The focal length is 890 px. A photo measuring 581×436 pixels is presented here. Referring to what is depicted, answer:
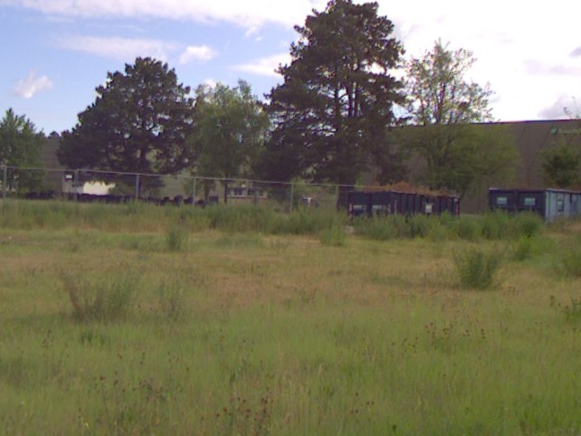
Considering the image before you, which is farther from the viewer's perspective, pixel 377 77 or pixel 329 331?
pixel 377 77

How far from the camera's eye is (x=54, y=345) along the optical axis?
7427 millimetres

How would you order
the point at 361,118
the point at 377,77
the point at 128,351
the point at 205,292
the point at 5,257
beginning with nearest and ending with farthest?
the point at 128,351
the point at 205,292
the point at 5,257
the point at 361,118
the point at 377,77

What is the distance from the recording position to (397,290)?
1331 centimetres

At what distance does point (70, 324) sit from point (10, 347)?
5.47 feet

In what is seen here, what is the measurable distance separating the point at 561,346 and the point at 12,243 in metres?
13.3

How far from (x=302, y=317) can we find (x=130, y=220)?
59.8ft

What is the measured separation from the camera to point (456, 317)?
1063 centimetres

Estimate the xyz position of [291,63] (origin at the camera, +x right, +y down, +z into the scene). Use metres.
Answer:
(-0.06, -13.34, 81.30)

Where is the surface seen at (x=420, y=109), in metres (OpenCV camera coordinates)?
(10.58, -8.95, 79.81)

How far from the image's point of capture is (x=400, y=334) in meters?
9.37

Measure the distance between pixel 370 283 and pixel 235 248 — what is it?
6943mm

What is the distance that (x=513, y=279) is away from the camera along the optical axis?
56.3 ft

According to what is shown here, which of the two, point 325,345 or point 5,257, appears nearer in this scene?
point 325,345

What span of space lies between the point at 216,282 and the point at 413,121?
206ft

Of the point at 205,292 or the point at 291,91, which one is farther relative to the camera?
the point at 291,91

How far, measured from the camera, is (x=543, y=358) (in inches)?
328

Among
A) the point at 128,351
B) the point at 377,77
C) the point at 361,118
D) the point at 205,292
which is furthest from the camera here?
the point at 377,77

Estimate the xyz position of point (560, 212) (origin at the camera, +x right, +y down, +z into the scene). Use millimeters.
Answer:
(10967, -269, 40463)

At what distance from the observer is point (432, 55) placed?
8401 cm

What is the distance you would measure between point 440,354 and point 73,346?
3.13 metres

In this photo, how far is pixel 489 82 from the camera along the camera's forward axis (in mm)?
77514

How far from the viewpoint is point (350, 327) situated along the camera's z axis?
957 cm
